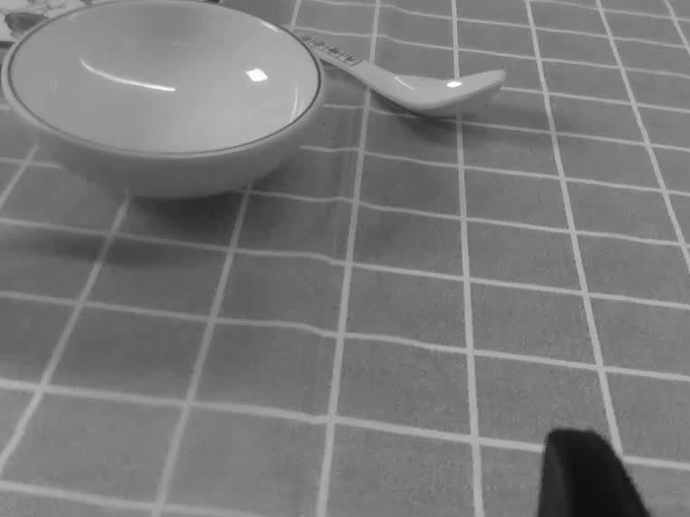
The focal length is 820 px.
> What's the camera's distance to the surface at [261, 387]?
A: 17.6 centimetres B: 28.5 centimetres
B
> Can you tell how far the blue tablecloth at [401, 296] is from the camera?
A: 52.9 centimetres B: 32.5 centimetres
B
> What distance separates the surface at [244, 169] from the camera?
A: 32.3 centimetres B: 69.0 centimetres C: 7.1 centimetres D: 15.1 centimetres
A
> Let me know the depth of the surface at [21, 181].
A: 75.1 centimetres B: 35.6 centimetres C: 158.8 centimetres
B
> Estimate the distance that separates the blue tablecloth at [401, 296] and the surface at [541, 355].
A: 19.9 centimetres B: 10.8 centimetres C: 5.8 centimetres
C
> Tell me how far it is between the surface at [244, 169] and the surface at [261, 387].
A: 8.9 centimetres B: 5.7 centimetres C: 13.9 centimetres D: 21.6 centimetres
A
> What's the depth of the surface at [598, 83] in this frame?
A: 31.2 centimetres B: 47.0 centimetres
B
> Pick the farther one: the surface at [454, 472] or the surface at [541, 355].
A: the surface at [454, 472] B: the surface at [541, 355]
B
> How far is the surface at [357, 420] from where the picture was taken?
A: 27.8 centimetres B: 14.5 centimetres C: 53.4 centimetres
A
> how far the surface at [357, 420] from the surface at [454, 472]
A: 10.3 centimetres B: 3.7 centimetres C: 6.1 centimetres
B
